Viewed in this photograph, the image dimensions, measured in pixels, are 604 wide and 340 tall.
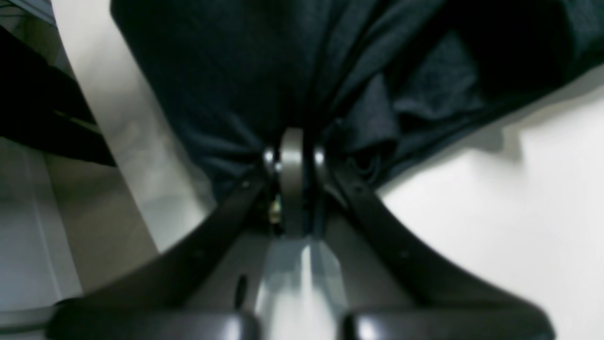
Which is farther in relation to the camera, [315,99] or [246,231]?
[315,99]

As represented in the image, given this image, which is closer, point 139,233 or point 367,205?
point 367,205

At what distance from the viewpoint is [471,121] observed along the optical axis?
4.38 inches

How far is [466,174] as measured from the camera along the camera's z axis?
0.119 m

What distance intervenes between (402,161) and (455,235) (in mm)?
41

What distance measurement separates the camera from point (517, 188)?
112 mm

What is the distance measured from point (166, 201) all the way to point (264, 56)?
0.100 m

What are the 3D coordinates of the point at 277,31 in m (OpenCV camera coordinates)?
(-0.010, -0.056, 0.104)

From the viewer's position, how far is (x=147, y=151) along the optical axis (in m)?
0.160

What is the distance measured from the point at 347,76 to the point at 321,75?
0.036ft

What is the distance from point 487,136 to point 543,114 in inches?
0.96

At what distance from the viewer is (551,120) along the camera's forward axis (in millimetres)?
112

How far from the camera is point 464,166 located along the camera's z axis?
4.71 inches

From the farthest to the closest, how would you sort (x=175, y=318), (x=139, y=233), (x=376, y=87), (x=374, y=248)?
(x=139, y=233) > (x=376, y=87) > (x=374, y=248) > (x=175, y=318)

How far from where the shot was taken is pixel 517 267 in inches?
4.19

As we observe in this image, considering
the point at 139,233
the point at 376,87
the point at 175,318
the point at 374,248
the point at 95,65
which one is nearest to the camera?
the point at 175,318

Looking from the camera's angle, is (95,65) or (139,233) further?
(139,233)

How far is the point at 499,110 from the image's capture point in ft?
0.365

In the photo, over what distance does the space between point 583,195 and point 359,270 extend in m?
0.106

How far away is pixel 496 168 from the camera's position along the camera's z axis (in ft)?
0.380

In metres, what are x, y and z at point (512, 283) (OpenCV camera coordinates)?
(0.087, 0.047, 0.106)

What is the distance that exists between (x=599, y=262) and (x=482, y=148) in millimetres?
61

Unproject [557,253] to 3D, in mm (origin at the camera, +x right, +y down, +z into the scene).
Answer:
(104, 34, 104)
